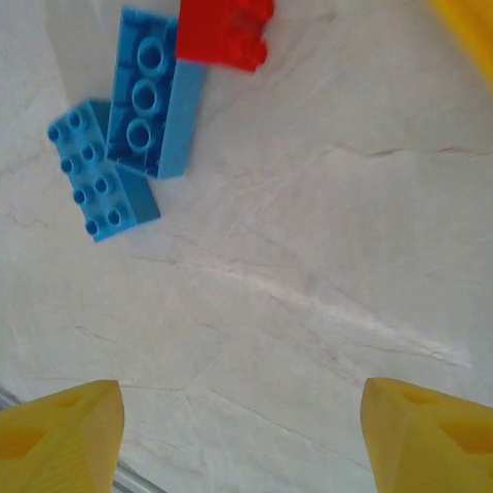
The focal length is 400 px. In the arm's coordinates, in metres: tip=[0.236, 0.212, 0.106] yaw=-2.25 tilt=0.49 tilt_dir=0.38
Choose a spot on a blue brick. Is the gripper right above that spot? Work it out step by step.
Blue brick: at (114, 199)
Where the gripper would land: (330, 282)
Offset right in the image ≈ -0.100 m
Offset up in the image ≈ 0.035 m
Image right, in the arm's axes = (cos(yaw), sin(yaw)) = (cos(-2.25), sin(-2.25)) = (-0.628, -0.778)
Image up, in the arm's axes = (-sin(yaw), cos(yaw)) = (0.778, -0.628)
Move = offset right * image right + offset up * image up = -0.100 * (-0.628, -0.778) + 0.035 * (0.778, -0.628) = (0.090, 0.056) m
New position = tip + move = (0.236, 0.212) + (0.090, 0.056) = (0.326, 0.268) m
Distance to move = sqrt(0.090^2 + 0.056^2) = 0.106 m
Lined up (within 0.02 m)? 0.106 >= 0.02, so no
